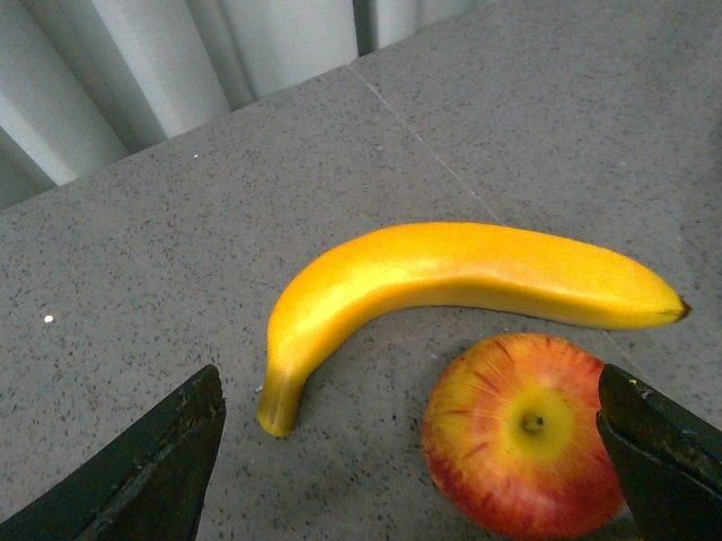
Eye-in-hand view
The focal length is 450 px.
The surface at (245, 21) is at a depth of 313 millimeters.
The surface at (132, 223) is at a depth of 274 millimeters.
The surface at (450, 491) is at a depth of 142 millimeters.
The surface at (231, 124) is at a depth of 316 millimeters.
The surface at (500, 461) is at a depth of 131 millimeters.
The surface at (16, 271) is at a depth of 262 millimeters.
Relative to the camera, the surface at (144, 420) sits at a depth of 76 millimeters.
